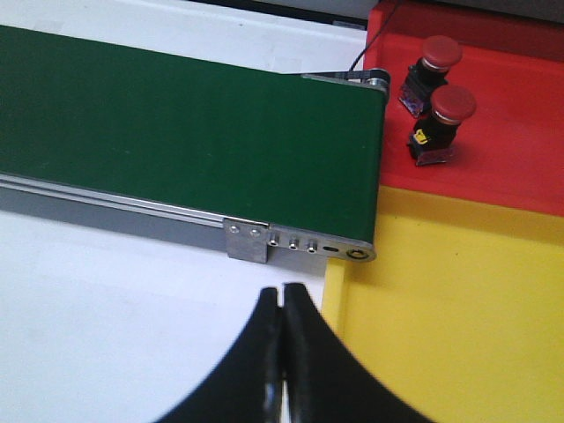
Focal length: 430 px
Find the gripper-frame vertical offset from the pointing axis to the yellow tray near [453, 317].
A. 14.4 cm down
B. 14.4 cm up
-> A.
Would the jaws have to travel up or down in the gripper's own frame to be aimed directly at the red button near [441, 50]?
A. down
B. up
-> B.
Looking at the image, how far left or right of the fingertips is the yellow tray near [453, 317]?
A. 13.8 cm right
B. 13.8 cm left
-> A.
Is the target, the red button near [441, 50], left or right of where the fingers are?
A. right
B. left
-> A.
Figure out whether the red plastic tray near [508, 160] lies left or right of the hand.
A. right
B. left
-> A.
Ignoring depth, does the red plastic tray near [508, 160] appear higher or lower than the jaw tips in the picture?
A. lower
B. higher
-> B.
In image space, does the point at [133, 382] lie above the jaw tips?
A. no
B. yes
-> A.
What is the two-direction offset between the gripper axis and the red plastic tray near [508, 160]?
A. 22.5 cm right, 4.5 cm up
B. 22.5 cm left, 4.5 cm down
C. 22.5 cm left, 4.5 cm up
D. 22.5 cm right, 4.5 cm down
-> D.
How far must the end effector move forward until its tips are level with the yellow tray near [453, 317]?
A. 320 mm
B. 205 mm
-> B.
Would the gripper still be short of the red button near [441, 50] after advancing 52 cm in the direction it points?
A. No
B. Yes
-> A.
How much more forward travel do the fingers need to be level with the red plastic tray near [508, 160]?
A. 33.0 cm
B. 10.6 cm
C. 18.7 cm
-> A.
